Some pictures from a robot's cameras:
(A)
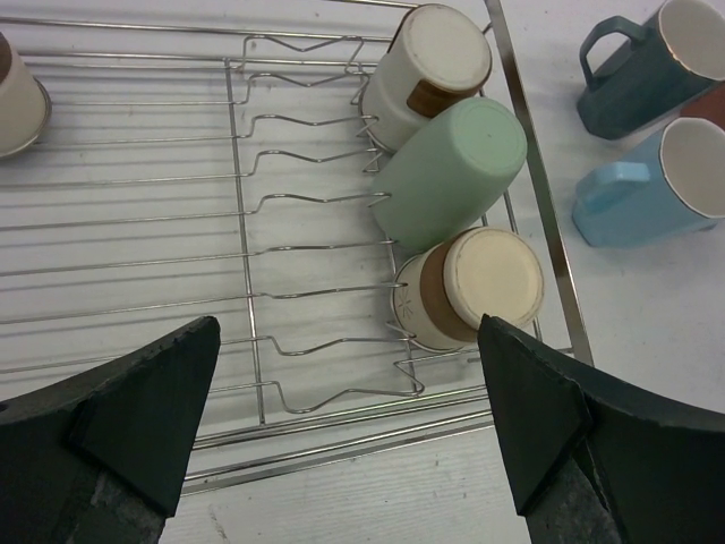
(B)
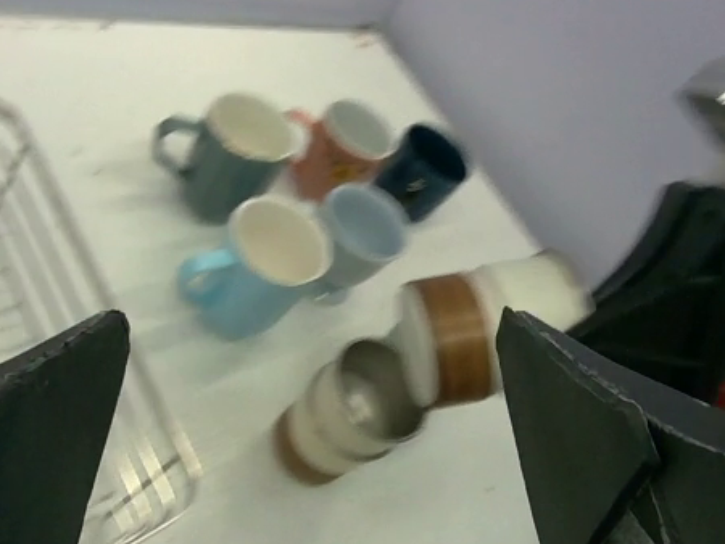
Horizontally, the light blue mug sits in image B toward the left.
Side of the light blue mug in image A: right.
